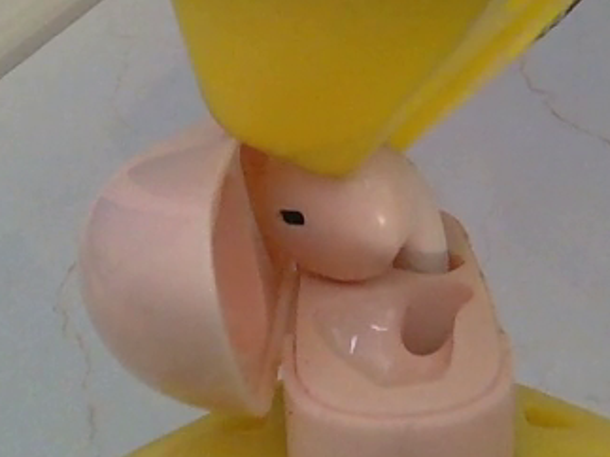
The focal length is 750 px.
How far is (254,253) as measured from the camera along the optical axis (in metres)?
0.071

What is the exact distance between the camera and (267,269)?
0.240ft

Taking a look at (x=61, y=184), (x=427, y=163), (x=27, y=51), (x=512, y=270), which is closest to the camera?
(x=512, y=270)

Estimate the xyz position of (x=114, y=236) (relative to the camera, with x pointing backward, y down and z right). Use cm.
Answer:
(-6.7, 0.1, -1.6)

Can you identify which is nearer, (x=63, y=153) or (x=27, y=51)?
(x=63, y=153)

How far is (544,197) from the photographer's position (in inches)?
12.90

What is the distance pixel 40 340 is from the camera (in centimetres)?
36.4

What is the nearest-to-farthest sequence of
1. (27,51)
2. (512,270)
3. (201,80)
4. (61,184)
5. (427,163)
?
(201,80)
(512,270)
(427,163)
(61,184)
(27,51)

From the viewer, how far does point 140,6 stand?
620 mm

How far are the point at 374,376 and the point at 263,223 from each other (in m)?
0.018

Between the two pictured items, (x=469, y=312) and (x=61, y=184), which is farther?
(x=61, y=184)

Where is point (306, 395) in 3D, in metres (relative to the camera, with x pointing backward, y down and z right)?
(-0.066, 0.014, 0.000)

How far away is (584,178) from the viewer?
327 millimetres

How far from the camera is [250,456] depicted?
0.078 metres

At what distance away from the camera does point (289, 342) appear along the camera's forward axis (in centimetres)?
7.1

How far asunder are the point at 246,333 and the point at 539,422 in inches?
1.36

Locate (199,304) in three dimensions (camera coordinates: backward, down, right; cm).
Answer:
(-6.4, 0.6, -0.9)

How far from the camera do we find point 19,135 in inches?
20.37

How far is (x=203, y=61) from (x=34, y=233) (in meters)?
0.391

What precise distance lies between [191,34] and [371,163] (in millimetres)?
19

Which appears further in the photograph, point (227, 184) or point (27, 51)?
point (27, 51)
